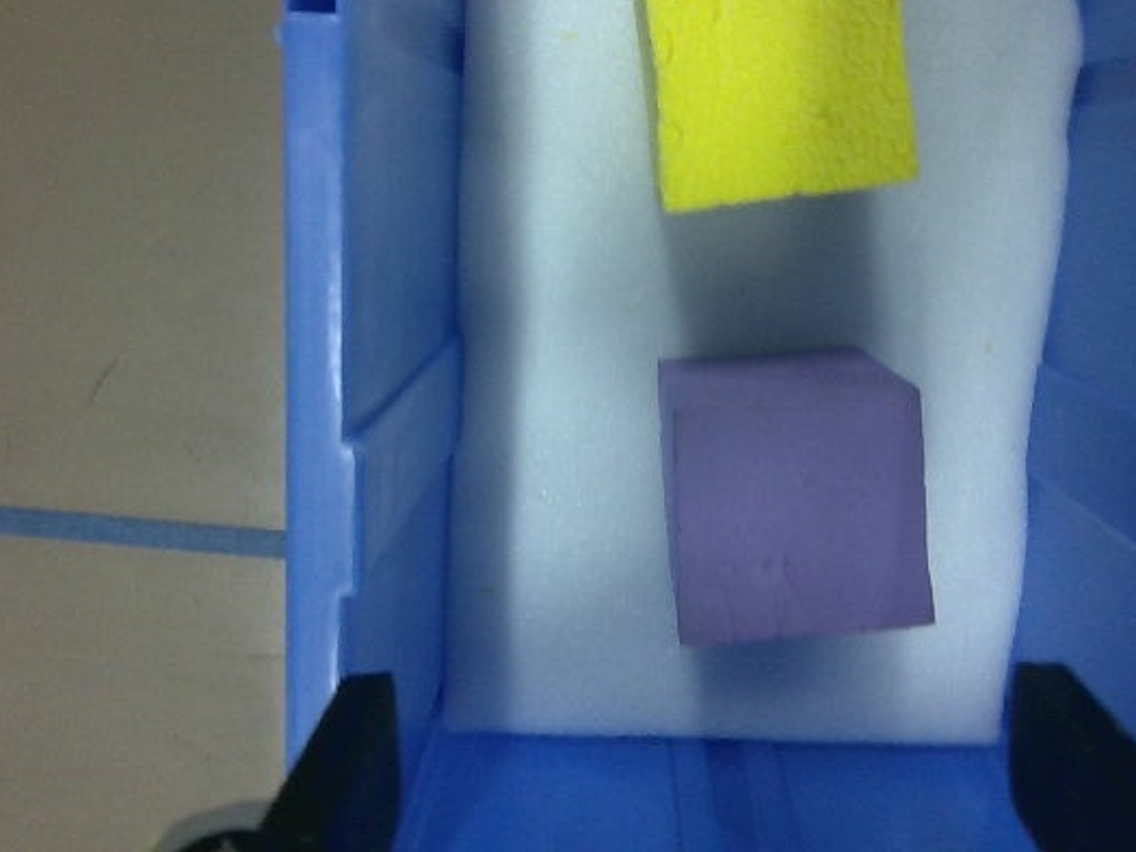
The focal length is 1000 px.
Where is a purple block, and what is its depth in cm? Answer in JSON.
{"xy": [797, 496], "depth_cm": 23.5}
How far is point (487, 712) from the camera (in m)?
0.303
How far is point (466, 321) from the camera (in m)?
0.286
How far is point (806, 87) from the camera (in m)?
0.220
